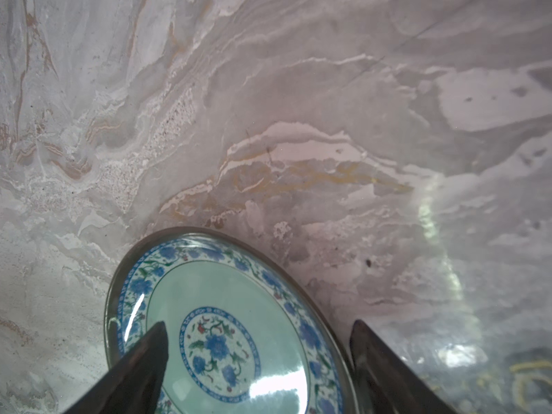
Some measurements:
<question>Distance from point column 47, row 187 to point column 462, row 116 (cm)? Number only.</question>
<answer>26.5</answer>
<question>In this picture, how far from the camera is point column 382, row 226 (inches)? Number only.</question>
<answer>4.0</answer>
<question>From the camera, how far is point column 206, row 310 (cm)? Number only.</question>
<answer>13.0</answer>
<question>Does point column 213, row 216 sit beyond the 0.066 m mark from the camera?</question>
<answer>Yes</answer>
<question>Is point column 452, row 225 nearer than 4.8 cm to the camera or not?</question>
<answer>No</answer>
